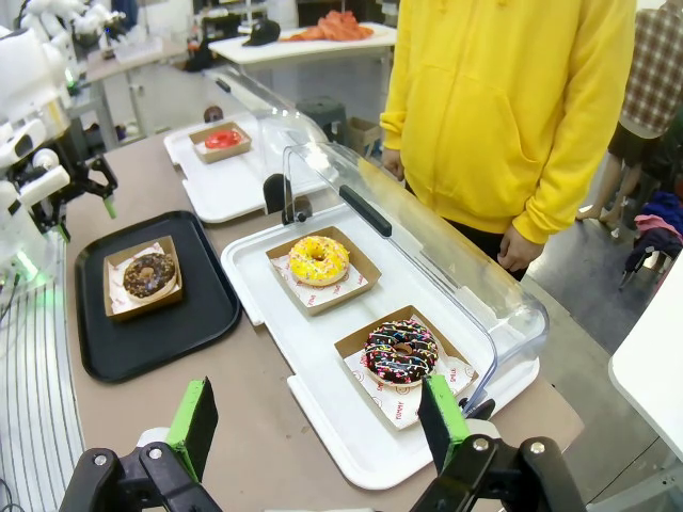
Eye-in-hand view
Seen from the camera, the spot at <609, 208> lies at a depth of 83.9 in.
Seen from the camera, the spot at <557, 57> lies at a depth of 17.7 in.
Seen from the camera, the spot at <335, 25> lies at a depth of 75.6 in.
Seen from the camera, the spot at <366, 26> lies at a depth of 91.6 in.
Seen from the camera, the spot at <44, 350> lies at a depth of 25.0 in.
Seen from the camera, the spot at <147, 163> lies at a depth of 35.5 in.
